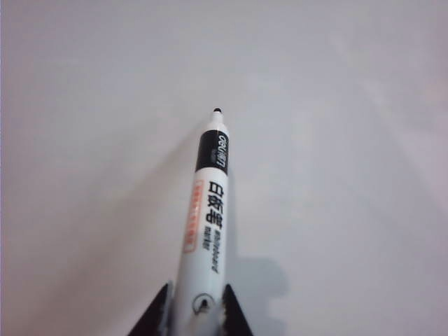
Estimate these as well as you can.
Measured in 3D, the distance from the point at [207, 77] to the point at [283, 77] is 5 cm.
The distance of the point at [219, 81] from the point at [189, 312] is about 15 cm.
The point at [189, 291] sits 9 cm from the camera.
